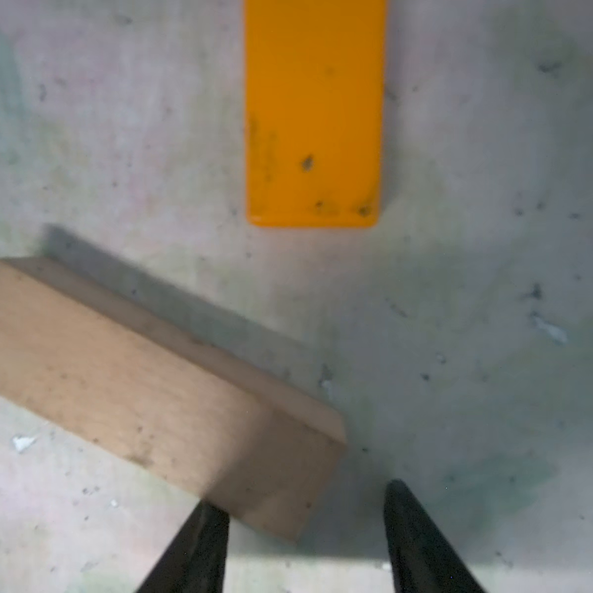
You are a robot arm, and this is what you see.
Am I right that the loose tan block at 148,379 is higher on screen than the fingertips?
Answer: yes
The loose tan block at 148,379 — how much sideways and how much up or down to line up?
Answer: left by 3.5 centimetres / up by 3.9 centimetres
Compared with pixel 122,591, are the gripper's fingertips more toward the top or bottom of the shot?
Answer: top
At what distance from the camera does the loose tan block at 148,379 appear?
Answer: 7.7 centimetres
